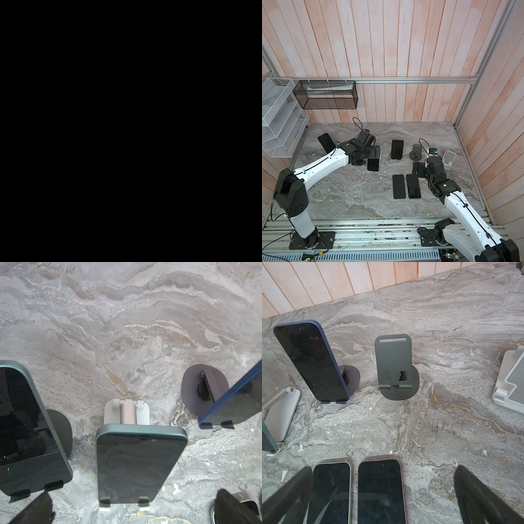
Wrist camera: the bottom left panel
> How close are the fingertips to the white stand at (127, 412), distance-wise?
Something like 0.135 metres.
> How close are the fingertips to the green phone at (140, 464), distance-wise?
Something like 0.057 metres.
